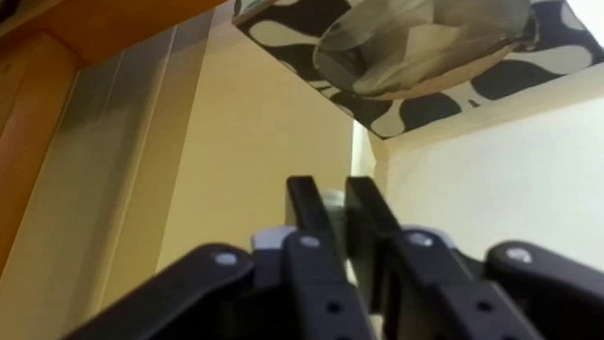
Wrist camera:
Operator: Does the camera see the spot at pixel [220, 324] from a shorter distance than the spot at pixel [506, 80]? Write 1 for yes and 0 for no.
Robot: 1
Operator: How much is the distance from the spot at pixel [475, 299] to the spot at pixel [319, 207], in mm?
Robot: 53
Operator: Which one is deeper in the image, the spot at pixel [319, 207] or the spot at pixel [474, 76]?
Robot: spot at pixel [474, 76]
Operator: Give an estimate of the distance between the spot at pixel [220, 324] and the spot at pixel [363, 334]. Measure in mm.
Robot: 36
